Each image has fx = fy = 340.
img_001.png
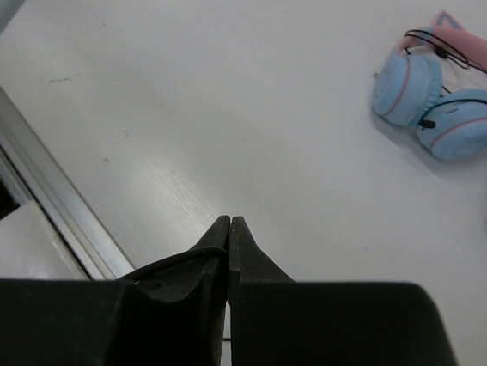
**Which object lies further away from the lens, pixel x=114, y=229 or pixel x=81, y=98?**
Pixel x=81, y=98.

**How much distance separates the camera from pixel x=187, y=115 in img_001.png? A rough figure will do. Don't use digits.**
Sixteen inches.

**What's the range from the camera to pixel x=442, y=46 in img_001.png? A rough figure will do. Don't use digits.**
Eighteen inches.

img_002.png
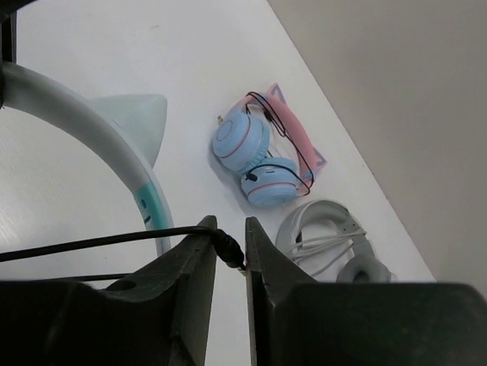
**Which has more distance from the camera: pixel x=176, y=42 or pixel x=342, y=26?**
Pixel x=342, y=26.

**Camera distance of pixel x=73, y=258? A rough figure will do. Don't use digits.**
Thirteen inches.

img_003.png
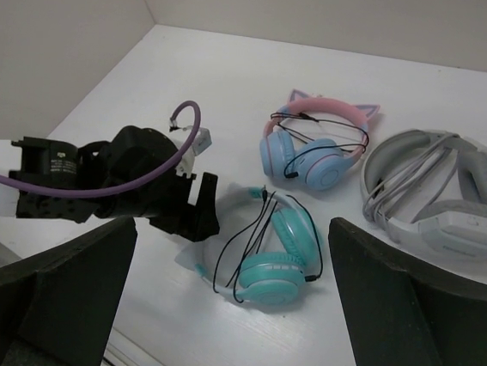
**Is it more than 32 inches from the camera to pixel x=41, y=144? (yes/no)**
No.

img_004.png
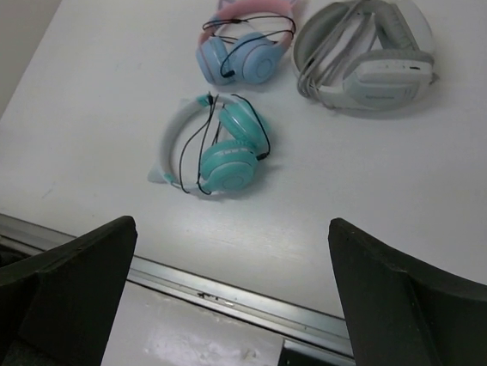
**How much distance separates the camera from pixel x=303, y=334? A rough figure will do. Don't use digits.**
Eighteen inches.

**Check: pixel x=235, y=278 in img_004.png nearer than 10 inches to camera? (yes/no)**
No.

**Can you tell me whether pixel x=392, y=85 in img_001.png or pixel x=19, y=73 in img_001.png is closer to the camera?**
Pixel x=392, y=85 in img_001.png.

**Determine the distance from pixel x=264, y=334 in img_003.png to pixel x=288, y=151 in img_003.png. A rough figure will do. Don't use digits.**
Eleven inches.

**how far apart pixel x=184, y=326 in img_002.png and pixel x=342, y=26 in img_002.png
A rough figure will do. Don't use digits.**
Twenty-seven inches.

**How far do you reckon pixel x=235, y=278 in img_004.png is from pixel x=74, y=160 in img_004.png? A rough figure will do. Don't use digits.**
Seventeen inches.

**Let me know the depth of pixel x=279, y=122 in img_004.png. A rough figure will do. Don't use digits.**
Twenty-two inches.

